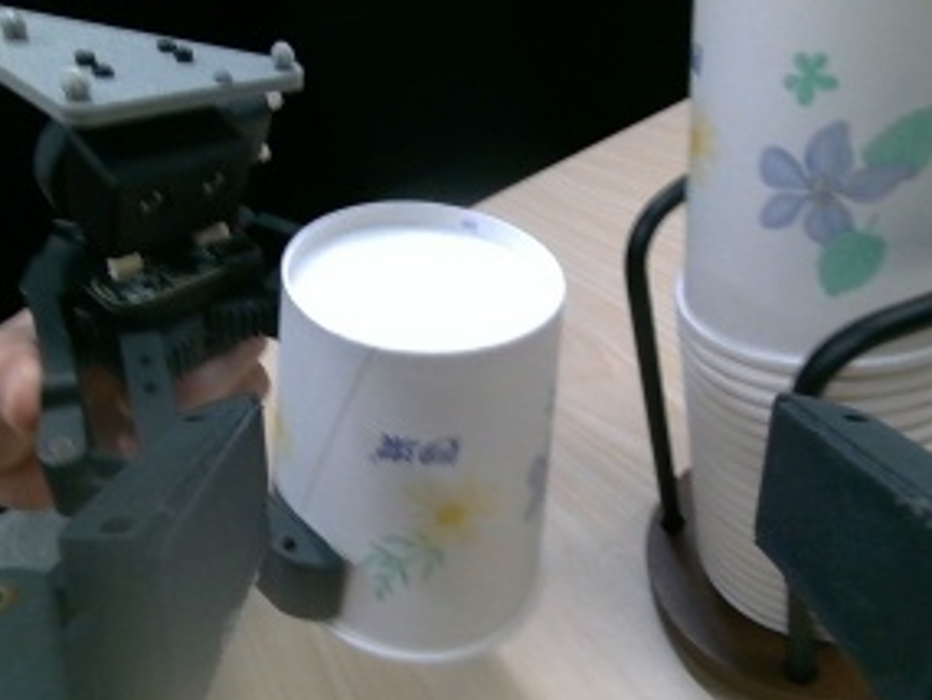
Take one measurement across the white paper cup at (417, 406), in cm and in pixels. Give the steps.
Real size ~ 9.8 cm
Endpoints: (405, 659), (427, 205)
Apparent size = sqrt((427 - 405)**2 + (659 - 205)**2) = 455 px
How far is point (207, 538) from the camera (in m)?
0.073
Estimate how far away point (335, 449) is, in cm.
13.1
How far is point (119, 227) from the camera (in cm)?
17.9
